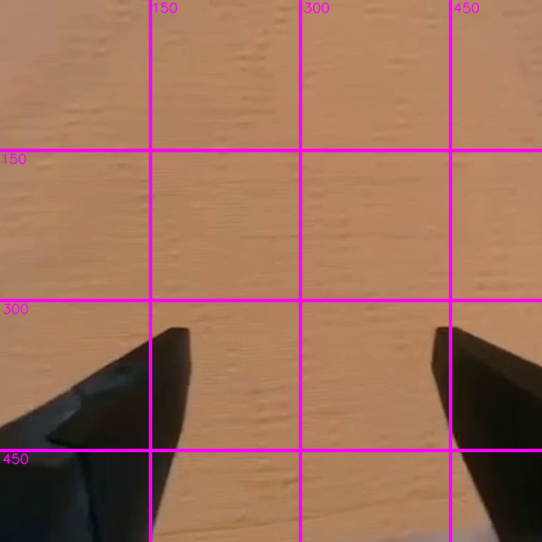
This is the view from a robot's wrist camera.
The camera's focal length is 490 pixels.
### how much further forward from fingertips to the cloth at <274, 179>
About 4.5 inches.

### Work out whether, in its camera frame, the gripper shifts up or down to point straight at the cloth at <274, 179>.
Up, in its own frame.

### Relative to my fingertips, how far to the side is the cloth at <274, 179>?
Maybe 0.4 inches to the left.

